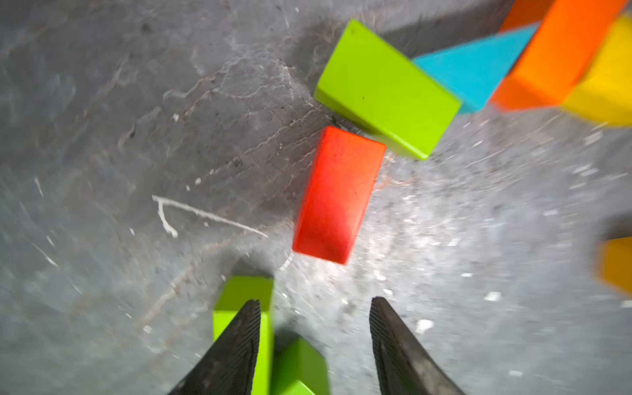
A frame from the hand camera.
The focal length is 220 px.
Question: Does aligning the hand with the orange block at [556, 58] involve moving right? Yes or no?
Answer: yes

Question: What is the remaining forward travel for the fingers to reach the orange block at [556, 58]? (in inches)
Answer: Looks like 1.8 inches.

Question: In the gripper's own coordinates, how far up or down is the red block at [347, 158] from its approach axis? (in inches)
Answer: The TCP, moving up or down in the gripper frame to center on the red block at [347, 158], needs to go 2.2 inches up.

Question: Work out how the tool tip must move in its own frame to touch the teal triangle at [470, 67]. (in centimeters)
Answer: It's 6.6 centimeters to the right, 8.9 centimeters up and 4.4 centimeters forward in the gripper's frame.

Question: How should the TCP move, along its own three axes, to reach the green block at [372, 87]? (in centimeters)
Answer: The TCP reaches the green block at [372, 87] after a tool-frame translation of 2.4 centimeters to the right, 8.3 centimeters up and 4.0 centimeters forward.

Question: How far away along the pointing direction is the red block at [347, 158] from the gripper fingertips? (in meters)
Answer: Estimated 0.032 meters.

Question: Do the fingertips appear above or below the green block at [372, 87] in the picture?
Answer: In the picture, the fingertips are below the green block at [372, 87].

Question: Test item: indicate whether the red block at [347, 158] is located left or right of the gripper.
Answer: Easy: right.

